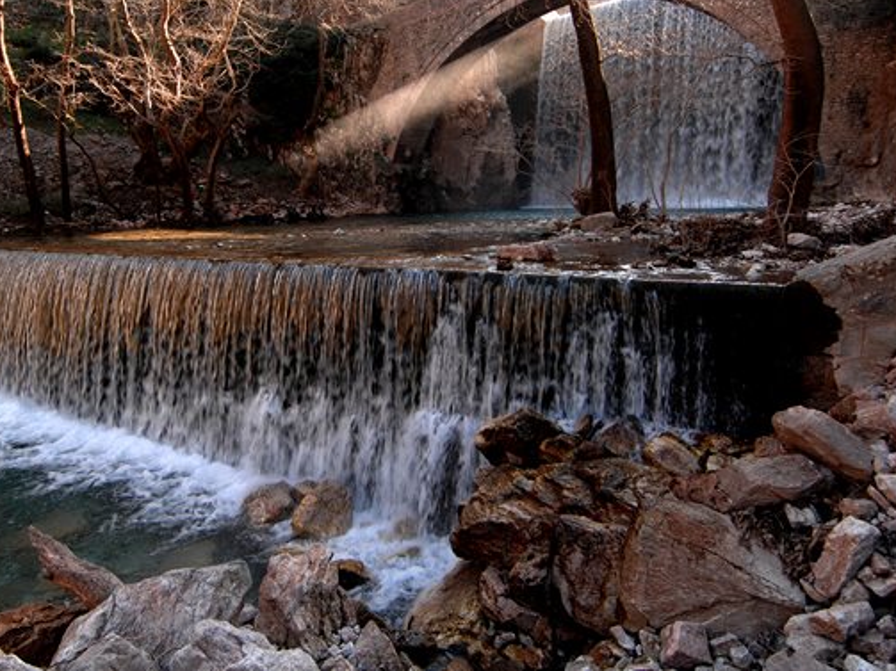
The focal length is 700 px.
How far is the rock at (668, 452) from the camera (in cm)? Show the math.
Edges: (645, 442), (701, 469)
Real size: about 29.8 cm
Size in the image = sqrt((701 - 645)^2 + (469 - 442)^2) = 62 px
Distance = focal length * real size / size in the image = 700 * 29.8 / 62 = 336.5 cm
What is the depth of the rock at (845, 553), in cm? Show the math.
Edges: (866, 521), (815, 598)
Real size: about 32.2 cm
Size in the image = sqrt((866 - 815)^2 + (598 - 521)^2) = 92 px
Distance = focal length * real size / size in the image = 700 * 32.2 / 92 = 245.0 cm
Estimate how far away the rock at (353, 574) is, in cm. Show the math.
Edges: (337, 578), (371, 578)
Real size: about 18.1 cm
Size in the image = 371 - 337 = 34 px
Distance = focal length * real size / size in the image = 700 * 18.1 / 34 = 372.6 cm
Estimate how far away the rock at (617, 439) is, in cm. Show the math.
Edges: (591, 439), (644, 439)
Real size: about 28.9 cm
Size in the image = 644 - 591 = 53 px
Distance = focal length * real size / size in the image = 700 * 28.9 / 53 = 381.7 cm
